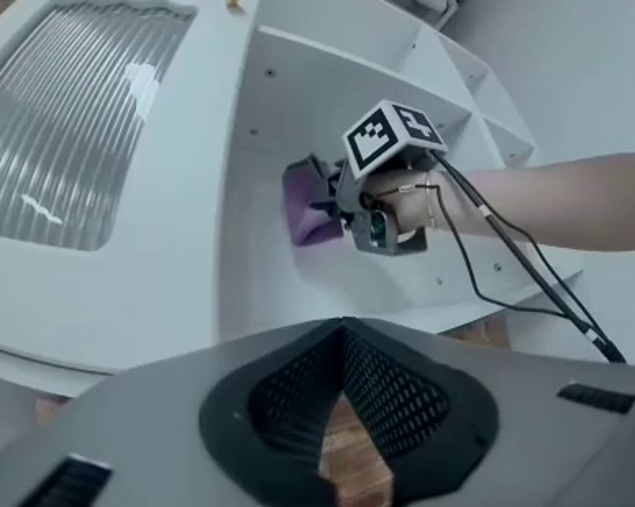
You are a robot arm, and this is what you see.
What's the camera's distance to the cloth at x=304, y=207, in millimeters?
357 mm.
What's the camera's distance to pixel x=484, y=100, in millimeters?
556 mm.
What's the camera's distance to pixel x=401, y=45, in millimeters?
464 mm.
